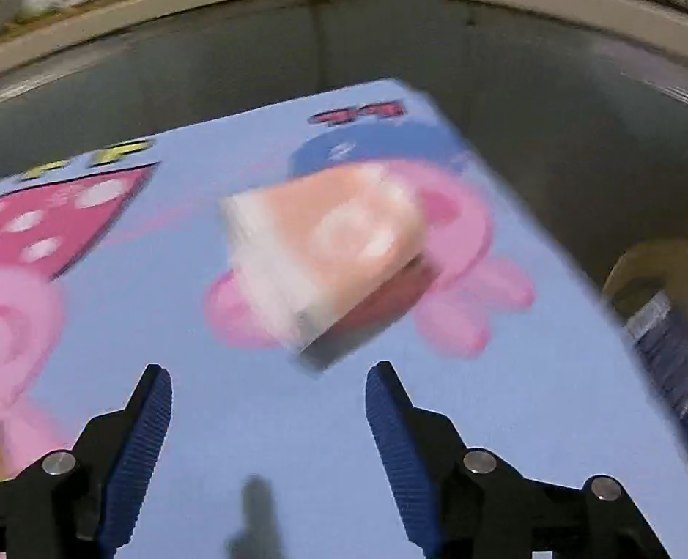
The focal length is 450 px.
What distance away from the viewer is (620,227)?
0.497 m

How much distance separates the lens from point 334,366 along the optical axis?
197mm

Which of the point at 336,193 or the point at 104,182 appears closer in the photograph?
the point at 336,193

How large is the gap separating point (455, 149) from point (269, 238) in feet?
0.626

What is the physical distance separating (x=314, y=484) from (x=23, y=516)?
4.68 inches

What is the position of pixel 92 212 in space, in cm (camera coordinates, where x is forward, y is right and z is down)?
(29.7, -18.6, -5.0)

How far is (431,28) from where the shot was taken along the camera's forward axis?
0.614 m

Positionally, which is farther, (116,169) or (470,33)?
(470,33)

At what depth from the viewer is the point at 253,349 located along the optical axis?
8.08 inches

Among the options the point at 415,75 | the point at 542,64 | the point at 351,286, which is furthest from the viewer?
the point at 415,75

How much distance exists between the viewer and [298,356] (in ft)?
0.662

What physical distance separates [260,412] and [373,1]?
0.738 metres

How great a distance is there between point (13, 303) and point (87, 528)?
23.8 cm

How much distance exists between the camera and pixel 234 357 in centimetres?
20.2

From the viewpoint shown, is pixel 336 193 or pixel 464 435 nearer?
pixel 464 435

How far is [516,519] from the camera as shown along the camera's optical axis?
67mm

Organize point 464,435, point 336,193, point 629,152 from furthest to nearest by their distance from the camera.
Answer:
point 629,152 → point 336,193 → point 464,435

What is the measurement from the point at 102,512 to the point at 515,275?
0.707ft

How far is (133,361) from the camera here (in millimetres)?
200

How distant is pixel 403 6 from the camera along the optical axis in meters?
0.635

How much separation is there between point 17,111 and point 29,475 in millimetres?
765

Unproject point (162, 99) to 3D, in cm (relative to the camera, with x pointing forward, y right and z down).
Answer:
(72.7, -32.1, -33.0)

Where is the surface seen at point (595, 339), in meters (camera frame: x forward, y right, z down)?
(0.192, 0.122, 0.029)
